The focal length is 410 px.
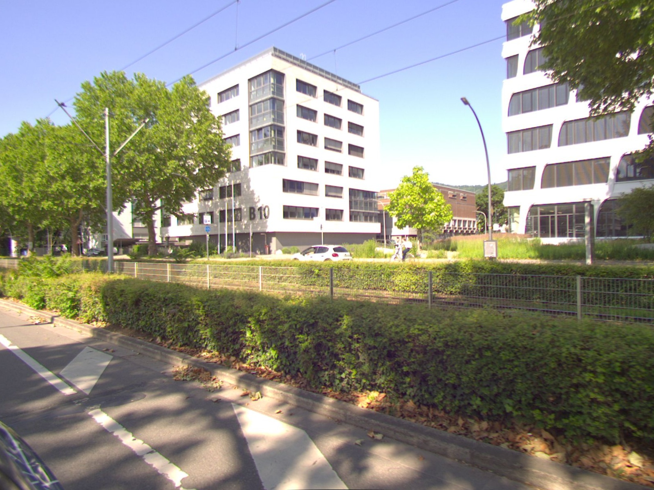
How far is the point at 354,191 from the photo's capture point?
213 ft

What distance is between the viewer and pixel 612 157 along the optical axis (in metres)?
32.7

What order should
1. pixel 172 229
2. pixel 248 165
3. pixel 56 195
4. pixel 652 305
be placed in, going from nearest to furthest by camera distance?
pixel 652 305, pixel 248 165, pixel 56 195, pixel 172 229

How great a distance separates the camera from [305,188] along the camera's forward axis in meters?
55.0

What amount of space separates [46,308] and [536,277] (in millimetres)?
11885

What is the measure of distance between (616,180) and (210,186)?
4127 centimetres

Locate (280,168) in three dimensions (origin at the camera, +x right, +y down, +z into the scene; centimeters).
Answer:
(-577, -939, 5130)

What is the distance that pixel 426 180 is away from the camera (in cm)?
3288

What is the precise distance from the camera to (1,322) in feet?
29.9

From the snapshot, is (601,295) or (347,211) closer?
(601,295)

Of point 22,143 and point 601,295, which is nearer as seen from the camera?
point 601,295

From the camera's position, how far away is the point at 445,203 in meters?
32.9

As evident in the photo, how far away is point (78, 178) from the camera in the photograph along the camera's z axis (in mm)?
45334

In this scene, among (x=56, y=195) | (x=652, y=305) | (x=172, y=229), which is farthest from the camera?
(x=172, y=229)

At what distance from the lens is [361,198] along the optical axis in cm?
6405

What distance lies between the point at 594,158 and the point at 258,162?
38178 millimetres

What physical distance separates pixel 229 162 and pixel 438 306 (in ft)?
137

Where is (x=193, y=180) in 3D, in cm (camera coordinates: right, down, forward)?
(-1429, -676, 4430)

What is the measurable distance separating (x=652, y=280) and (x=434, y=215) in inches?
955

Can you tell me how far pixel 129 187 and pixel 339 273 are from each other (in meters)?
40.3

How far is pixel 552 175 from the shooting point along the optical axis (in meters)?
36.2

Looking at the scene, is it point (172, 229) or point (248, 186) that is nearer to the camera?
point (248, 186)

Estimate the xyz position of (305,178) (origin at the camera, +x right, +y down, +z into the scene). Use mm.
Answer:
(-2745, -8660, 54572)
